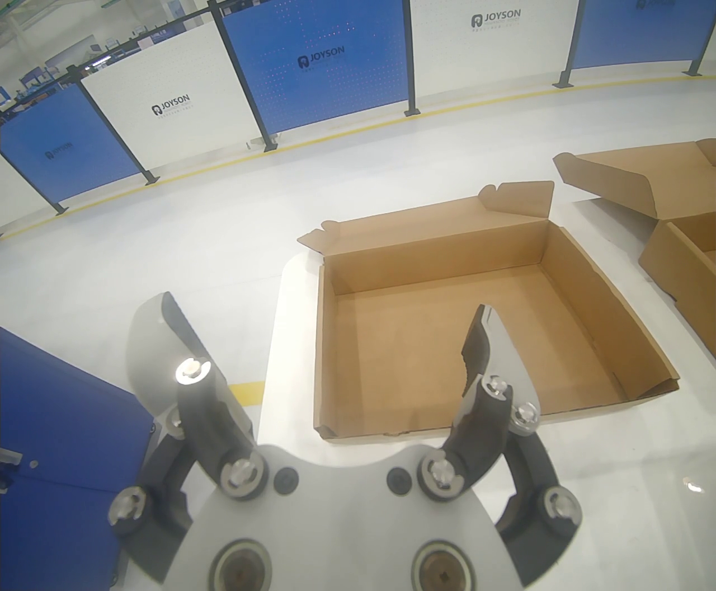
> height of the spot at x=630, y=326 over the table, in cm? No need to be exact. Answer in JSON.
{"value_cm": 6}
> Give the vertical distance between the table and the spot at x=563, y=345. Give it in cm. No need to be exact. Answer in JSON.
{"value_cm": 0}
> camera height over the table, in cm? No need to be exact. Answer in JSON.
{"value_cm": 31}
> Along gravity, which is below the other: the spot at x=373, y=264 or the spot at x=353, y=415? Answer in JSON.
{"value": "spot at x=353, y=415"}
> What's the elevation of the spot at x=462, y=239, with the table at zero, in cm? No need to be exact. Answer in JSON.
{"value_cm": 5}
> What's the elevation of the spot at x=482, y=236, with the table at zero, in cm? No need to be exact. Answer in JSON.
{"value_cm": 5}
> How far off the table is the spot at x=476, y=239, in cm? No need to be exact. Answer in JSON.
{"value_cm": 5}
